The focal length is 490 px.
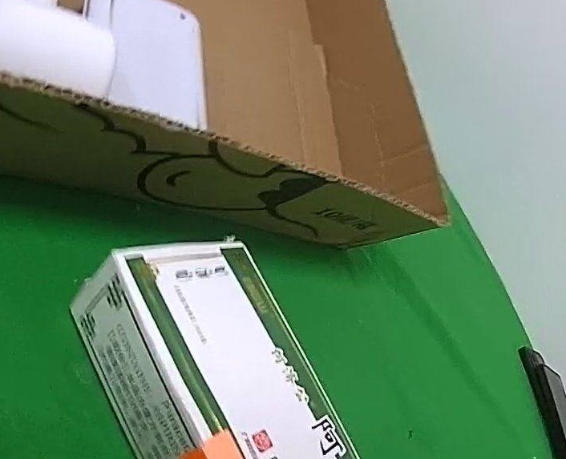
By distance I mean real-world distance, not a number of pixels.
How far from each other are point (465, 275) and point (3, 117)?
0.472 m

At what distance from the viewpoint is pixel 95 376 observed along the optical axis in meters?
0.149

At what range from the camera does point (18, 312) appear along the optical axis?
0.142 meters

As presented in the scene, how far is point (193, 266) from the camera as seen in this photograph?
151mm

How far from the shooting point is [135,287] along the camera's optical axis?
5.24 inches

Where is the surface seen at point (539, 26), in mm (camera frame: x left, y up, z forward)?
(-396, 334, 653)

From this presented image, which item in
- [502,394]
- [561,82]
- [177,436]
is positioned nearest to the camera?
[177,436]

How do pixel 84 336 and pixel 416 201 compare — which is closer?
pixel 84 336

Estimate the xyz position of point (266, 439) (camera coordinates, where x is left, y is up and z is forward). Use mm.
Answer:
(4, -60, 132)

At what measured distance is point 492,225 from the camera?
26.16 inches

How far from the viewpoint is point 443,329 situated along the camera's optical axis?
37.2 cm

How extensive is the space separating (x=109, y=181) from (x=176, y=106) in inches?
1.93

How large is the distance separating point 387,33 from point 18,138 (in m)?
0.271

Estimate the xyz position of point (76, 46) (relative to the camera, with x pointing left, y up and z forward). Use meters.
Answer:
(0.066, 0.064, 0.147)

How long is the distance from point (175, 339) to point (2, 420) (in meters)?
0.058

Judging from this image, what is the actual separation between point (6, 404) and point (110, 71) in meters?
0.113

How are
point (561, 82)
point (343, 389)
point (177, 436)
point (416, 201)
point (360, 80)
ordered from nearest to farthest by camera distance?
point (177, 436), point (343, 389), point (416, 201), point (360, 80), point (561, 82)

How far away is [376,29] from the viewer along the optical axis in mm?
339

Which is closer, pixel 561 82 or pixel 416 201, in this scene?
pixel 416 201

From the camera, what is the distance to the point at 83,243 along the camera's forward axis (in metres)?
0.177

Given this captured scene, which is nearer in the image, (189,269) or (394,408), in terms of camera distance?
(189,269)

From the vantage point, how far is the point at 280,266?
0.841ft

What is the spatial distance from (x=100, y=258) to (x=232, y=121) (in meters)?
0.120
